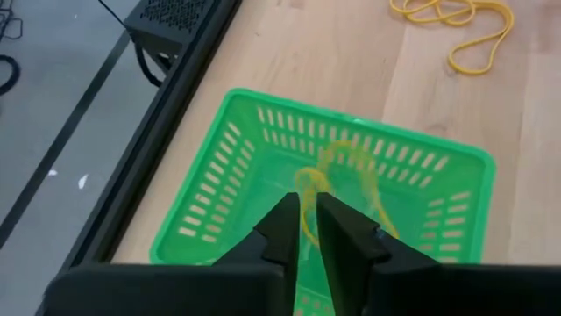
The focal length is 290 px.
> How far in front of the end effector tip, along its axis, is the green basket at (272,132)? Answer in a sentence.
The approach depth from the fingertips to the green basket at (272,132) is about 9.5 cm.
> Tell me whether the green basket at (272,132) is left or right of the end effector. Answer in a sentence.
To line up with the green basket at (272,132), the gripper must shift left.
